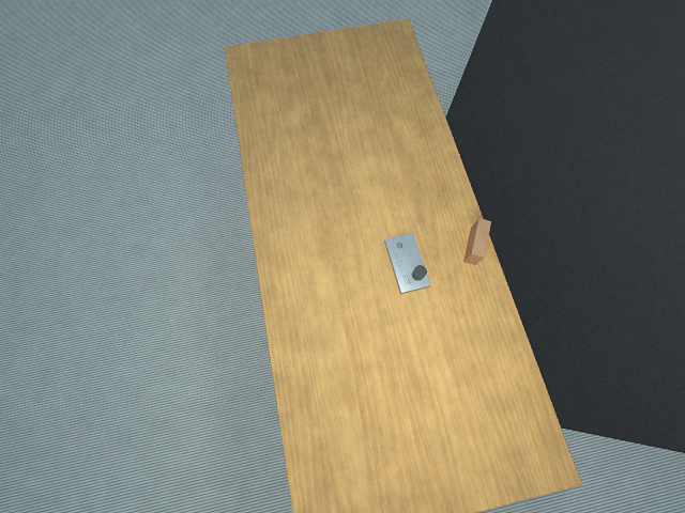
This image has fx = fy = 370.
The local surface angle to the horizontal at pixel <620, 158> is 90°.
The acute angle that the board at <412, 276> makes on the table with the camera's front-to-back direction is 15°.
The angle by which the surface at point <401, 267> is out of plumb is 90°.
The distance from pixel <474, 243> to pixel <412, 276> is 16.3 centimetres.
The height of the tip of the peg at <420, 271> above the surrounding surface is 2.9 centimetres.
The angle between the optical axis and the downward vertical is 19°.
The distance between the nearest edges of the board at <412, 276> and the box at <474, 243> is 10.2 centimetres.
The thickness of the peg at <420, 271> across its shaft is 3.0 centimetres.
